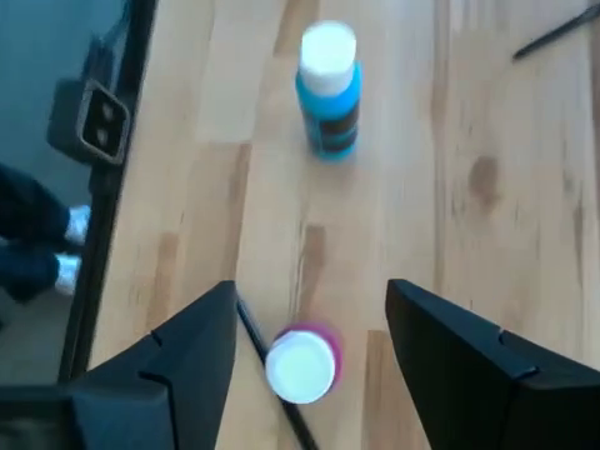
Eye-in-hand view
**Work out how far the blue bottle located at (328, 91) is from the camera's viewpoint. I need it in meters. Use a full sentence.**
The camera sees the blue bottle located at (328, 91) at a depth of 0.196 meters.

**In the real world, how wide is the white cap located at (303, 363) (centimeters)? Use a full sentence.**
The breadth of the white cap located at (303, 363) is about 2.7 centimeters.

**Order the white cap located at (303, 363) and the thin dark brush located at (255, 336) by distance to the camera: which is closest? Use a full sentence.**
For the white cap located at (303, 363) versus the thin dark brush located at (255, 336), closer to the camera is the white cap.

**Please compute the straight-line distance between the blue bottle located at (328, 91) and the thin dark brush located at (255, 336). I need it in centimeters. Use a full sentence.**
The distance from the blue bottle located at (328, 91) to the thin dark brush located at (255, 336) is 15.5 centimeters.

